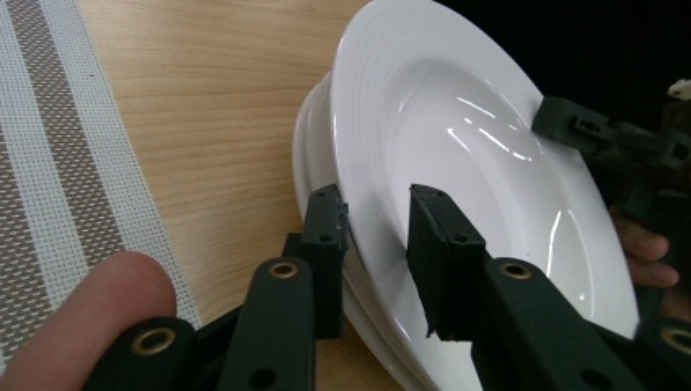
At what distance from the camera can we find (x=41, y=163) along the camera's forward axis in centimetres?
12.0

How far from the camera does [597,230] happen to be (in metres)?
0.220

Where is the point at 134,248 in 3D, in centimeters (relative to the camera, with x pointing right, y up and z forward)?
(-7.3, -1.9, 12.2)

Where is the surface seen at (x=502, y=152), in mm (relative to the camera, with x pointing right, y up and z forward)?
(100, 27, 222)

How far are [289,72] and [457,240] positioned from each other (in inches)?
7.37

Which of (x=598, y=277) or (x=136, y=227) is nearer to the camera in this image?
(x=136, y=227)

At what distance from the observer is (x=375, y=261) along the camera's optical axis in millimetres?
95

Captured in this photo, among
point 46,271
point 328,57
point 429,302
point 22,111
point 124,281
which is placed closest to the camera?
point 124,281

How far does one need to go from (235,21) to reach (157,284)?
20.8 centimetres

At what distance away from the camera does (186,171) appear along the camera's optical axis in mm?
149

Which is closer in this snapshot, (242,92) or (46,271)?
(46,271)

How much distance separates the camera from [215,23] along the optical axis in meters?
0.214

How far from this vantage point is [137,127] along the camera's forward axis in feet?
0.484

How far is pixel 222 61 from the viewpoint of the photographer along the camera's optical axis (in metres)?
0.199

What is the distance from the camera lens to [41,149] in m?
0.122

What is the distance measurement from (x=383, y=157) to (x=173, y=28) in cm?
14.7

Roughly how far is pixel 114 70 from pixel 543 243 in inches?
9.81

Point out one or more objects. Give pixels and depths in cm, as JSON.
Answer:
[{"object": "top plate", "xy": [455, 139], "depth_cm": 21.0}]
